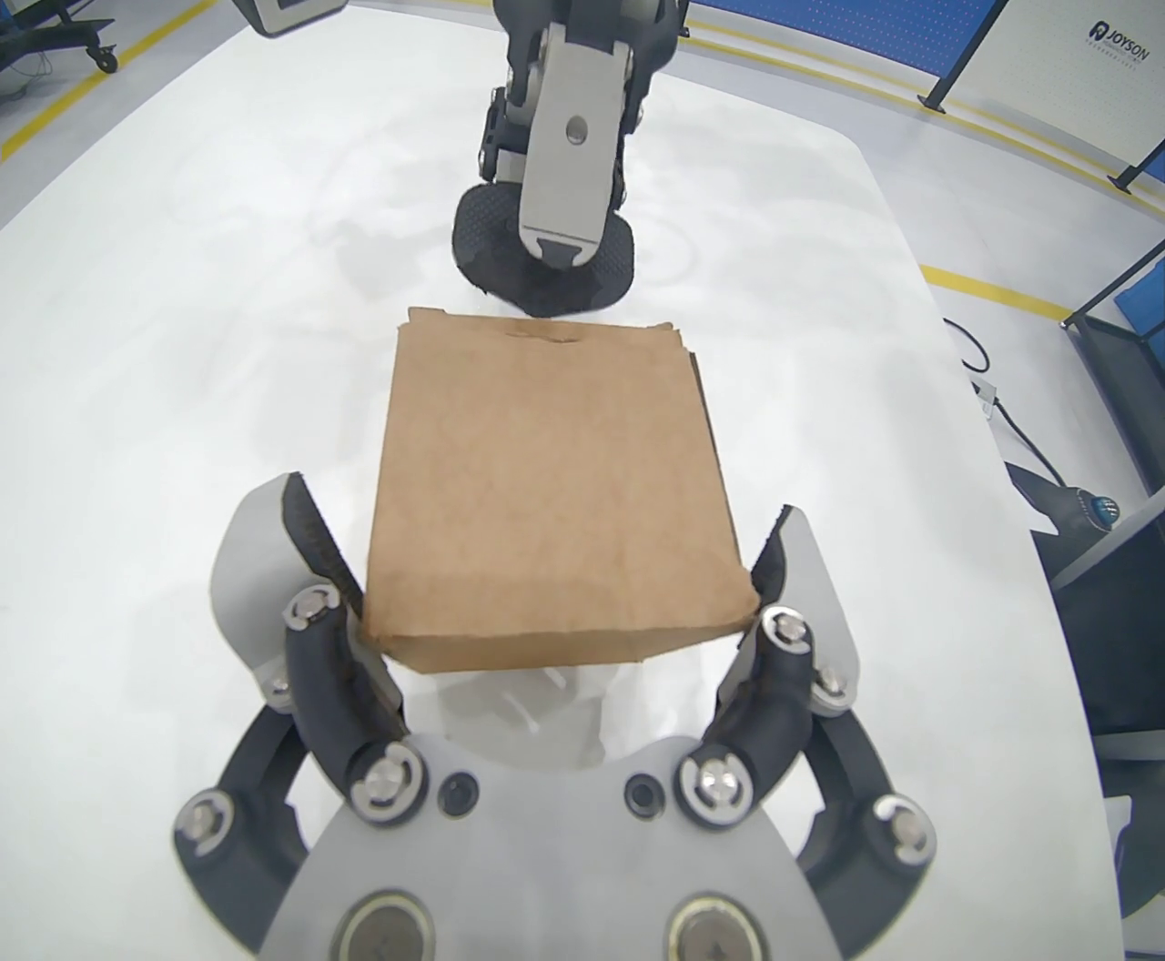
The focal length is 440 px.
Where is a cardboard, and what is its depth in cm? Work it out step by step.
Position in the image: (552, 519)
Edges: (378, 487), (728, 510)
Size in the image = √((728 − 378)² + (510 − 487)²) = 351 px
Real size ≈ 7.8 cm
Depth = focal length × real size ÷ size in the image = 440 × 7.8 ÷ 351 = 9.8 cm
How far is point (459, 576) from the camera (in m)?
0.084
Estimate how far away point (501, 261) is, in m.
0.137
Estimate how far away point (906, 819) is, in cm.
6.0
